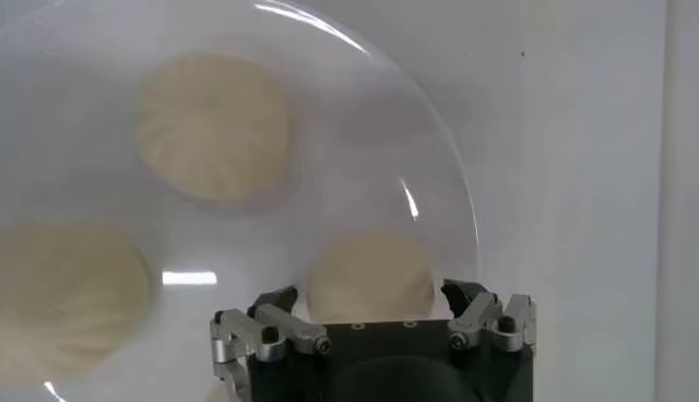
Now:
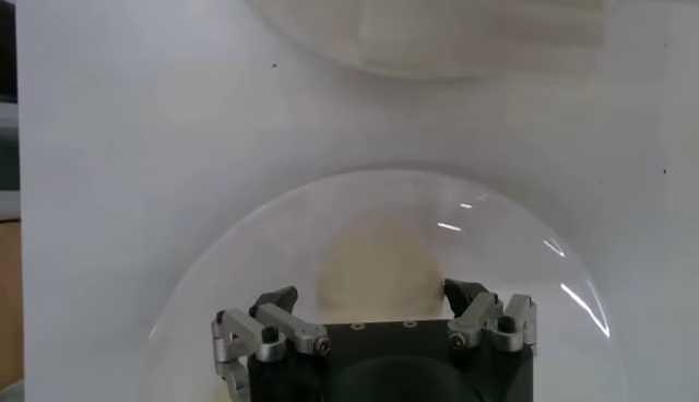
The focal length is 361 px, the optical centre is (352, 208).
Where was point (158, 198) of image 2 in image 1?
out of view
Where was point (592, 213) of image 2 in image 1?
[461, 86]
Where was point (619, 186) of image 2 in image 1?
[487, 62]
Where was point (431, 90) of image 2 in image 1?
out of view
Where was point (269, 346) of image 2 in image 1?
on the gripper
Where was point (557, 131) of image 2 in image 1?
out of view
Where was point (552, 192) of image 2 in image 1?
[421, 60]
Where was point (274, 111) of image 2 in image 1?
out of view
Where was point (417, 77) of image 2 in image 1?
out of view
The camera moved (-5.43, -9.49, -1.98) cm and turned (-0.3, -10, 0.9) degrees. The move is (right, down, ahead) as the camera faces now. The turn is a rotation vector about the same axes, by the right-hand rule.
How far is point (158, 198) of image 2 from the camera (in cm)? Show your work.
In image 1: out of view, so can't triangulate
Depth ≈ 22.8 cm
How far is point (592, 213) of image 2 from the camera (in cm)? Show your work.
In image 1: (461, 86)
Lens distortion: small
Without the rotation = (461, 86) rotated by (0.3, 10, -0.9) degrees = (532, 73)
Parallax in y = 73 - 213 = -140 px
Pixels from centre = 73 - 208 = -135 px
Depth = (focal length · move down - pixels from centre · move ahead) / parallax = (361 · (-9.49) - (-135) · (-1.98)) / (-140) = (-3425.89 - 267.3) / (-140) = -3693.19 / (-140) = 26.4 cm
